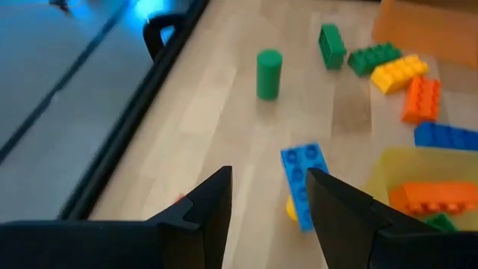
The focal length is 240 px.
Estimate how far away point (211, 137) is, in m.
0.303
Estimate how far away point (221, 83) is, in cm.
35.1
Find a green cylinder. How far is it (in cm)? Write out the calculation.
Pixel: (269, 73)
Edges: (268, 100), (269, 49)
Span in the image = √((269 − 268)² + (100 − 49)²) = 51 px
Real span ≈ 6.7 cm
Distance from the camera = focal length × real span / span in the image = 240 × 6.7 / 51 = 31.5 cm
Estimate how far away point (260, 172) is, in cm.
27.5
